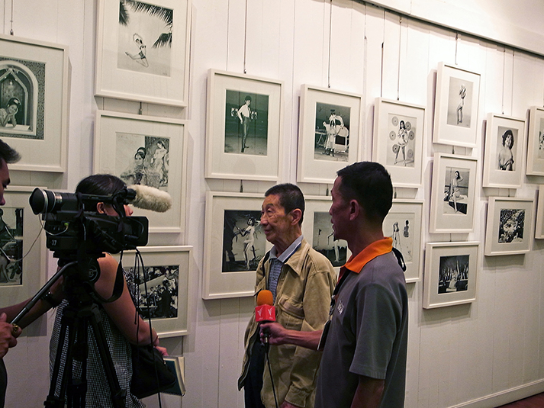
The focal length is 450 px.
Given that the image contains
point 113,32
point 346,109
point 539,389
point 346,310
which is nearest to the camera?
point 346,310

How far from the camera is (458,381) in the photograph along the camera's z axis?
4.21 metres

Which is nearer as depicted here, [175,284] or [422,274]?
[175,284]

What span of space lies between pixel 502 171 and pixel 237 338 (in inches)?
121

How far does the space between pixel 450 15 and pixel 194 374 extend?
3606 mm

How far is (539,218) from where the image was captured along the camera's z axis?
471 centimetres

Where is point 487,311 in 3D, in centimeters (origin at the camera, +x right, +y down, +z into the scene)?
(211, 105, 441)

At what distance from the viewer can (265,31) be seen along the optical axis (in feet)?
10.2

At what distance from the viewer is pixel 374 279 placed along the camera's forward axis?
1693mm

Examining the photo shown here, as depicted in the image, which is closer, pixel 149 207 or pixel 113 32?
pixel 149 207

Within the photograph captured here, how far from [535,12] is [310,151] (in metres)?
3.23

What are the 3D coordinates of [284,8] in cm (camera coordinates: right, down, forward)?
(9, -138, 318)

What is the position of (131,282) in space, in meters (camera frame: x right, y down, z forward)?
(-0.80, 0.45, 2.56)

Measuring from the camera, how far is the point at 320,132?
3.34 m

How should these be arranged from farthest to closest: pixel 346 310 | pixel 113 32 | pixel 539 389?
pixel 539 389 → pixel 113 32 → pixel 346 310

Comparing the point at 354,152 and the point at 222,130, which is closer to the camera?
the point at 222,130

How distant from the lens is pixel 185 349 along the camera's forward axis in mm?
2864

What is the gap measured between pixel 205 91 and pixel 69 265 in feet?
5.57

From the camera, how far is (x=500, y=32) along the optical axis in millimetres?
4314

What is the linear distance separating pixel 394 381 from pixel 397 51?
286 centimetres

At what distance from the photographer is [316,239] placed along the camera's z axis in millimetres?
3378

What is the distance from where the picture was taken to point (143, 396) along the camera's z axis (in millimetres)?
1860

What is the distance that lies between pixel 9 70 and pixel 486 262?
4.20 m
